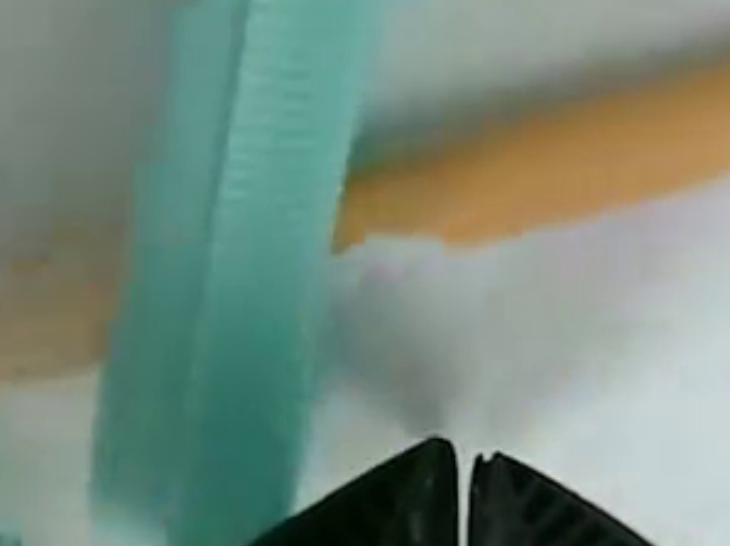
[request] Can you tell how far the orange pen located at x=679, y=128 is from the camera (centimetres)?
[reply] 11.7 centimetres
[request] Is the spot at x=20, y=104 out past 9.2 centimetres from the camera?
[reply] Yes
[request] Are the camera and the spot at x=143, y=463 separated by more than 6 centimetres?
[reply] Yes
